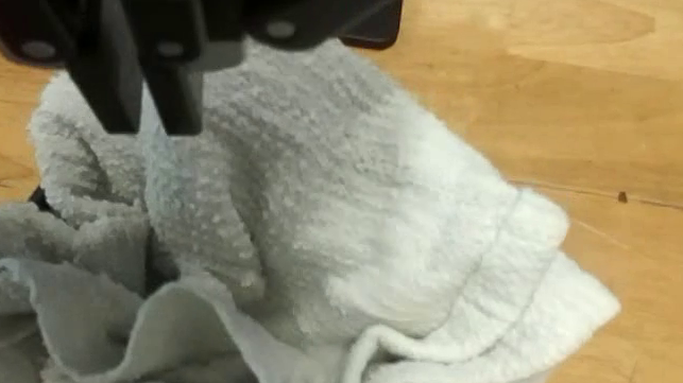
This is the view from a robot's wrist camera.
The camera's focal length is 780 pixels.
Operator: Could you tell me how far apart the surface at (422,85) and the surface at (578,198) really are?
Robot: 3.9 inches.
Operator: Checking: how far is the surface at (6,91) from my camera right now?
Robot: 15.3 inches.
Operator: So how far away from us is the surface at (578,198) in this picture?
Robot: 15.4 inches.
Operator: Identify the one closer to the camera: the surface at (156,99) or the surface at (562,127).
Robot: The surface at (156,99).
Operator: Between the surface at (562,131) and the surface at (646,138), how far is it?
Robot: 1.7 inches.
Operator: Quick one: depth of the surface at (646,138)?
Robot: 16.3 inches.
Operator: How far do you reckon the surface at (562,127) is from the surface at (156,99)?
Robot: 11.9 inches.
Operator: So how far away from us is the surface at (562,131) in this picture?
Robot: 16.1 inches.
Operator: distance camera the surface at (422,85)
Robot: 16.4 inches.
